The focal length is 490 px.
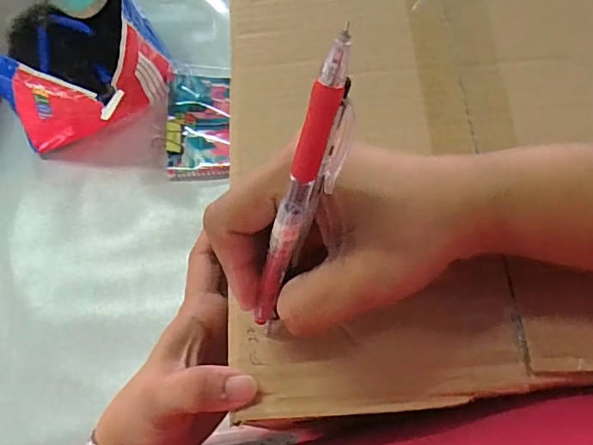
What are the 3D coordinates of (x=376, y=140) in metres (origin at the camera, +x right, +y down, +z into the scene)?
(0.048, -0.049, 0.290)

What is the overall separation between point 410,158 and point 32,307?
50.8 centimetres

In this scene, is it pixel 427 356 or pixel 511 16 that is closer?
pixel 427 356

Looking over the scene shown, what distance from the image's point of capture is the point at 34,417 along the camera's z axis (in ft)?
1.70

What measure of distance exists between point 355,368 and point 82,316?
417 millimetres

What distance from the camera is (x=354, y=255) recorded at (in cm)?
18.7

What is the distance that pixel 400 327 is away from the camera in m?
0.24

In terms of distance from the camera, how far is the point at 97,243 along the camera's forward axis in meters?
0.58

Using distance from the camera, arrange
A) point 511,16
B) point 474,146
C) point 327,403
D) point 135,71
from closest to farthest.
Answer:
point 327,403 < point 474,146 < point 511,16 < point 135,71

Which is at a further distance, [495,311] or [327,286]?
[495,311]

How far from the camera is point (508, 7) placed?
325 millimetres

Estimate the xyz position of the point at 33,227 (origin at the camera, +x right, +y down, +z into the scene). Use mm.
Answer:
(-325, 6, 602)

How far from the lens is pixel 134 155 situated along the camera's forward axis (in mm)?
639

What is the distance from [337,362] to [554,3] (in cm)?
28.0

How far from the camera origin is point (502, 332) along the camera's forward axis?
0.23 meters

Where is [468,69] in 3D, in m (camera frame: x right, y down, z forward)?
(0.107, -0.095, 0.304)

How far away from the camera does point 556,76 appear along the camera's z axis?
297 millimetres

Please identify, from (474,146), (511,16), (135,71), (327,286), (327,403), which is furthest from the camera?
(135,71)

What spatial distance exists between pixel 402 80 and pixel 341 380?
183 mm

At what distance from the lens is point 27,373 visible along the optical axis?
0.53 m

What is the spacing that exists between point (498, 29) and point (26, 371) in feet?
1.83

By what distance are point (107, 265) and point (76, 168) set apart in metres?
0.15
